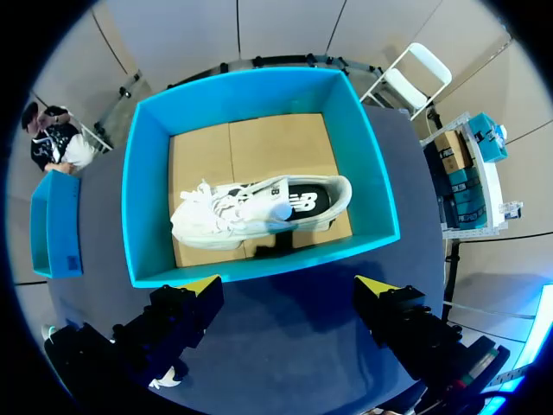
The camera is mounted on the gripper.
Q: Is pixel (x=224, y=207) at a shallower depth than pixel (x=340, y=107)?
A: yes
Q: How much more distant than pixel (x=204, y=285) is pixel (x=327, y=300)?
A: 23.9 cm
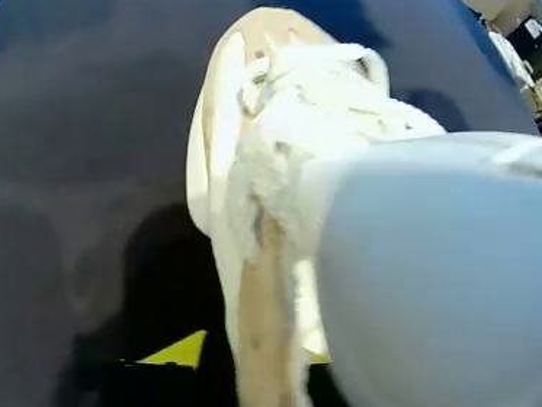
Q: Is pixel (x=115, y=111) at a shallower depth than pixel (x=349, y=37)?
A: yes
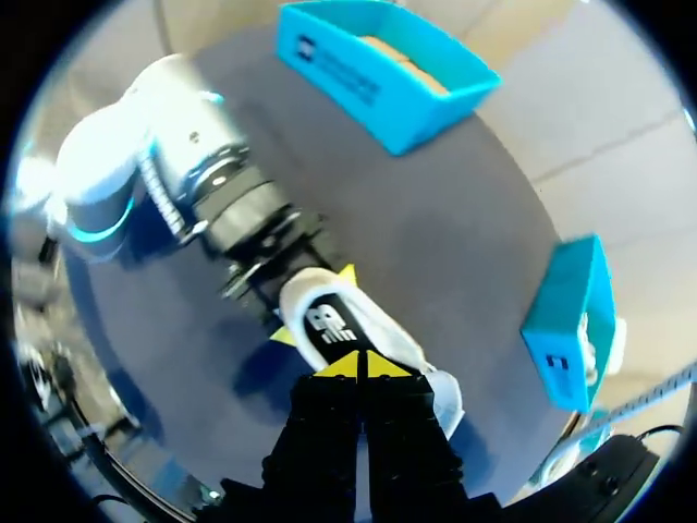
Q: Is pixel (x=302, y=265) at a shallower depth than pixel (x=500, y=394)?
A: yes
